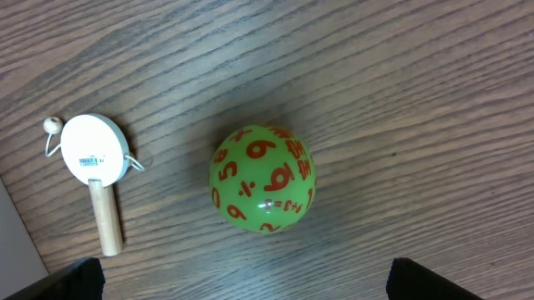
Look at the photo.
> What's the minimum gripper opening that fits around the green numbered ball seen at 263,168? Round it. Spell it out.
two inches
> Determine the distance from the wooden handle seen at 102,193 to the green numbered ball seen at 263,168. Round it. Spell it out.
five inches
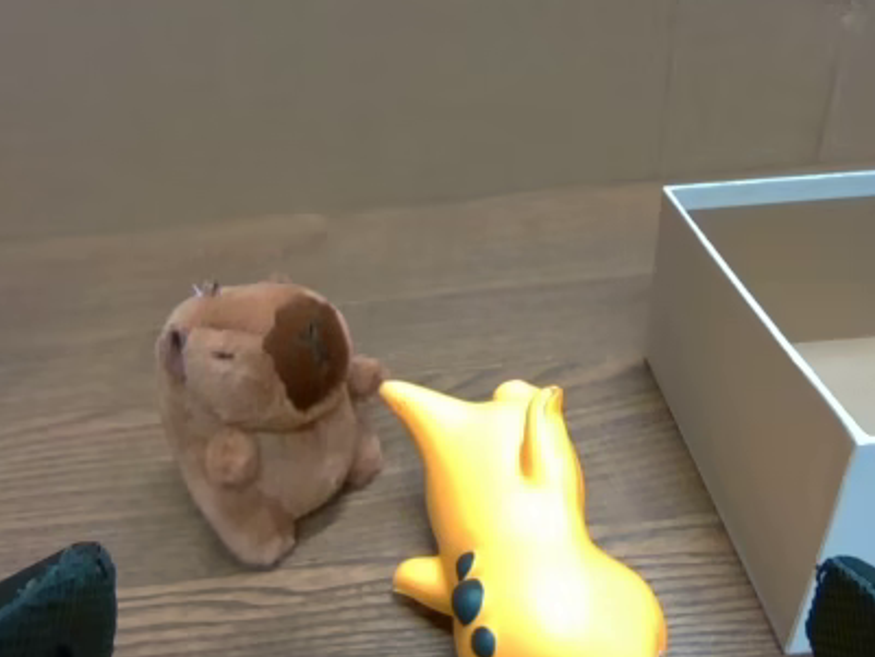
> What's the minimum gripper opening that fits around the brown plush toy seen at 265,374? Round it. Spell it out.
three inches
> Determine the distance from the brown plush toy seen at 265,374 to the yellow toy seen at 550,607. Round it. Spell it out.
five inches
